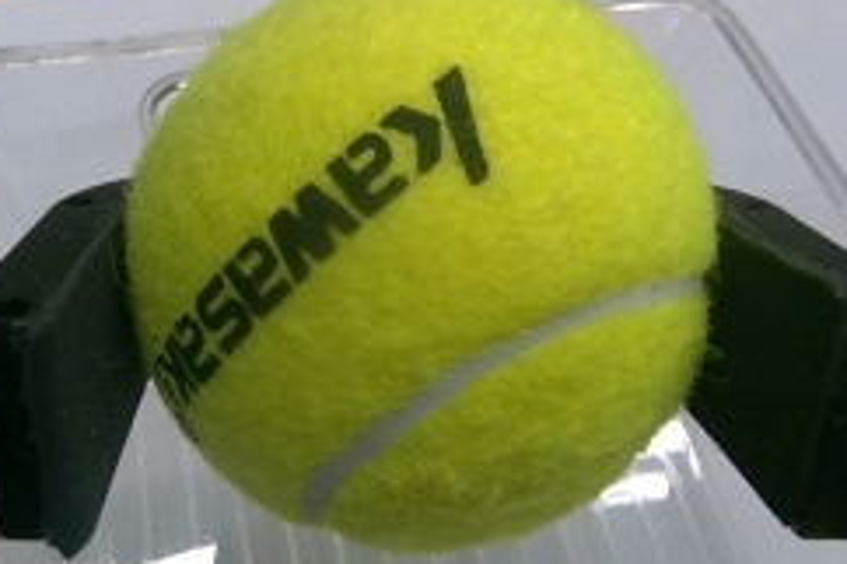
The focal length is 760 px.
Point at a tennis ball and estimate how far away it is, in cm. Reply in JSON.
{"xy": [421, 243], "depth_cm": 7.3}
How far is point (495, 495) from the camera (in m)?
0.081
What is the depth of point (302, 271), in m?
0.077
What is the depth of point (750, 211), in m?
0.097
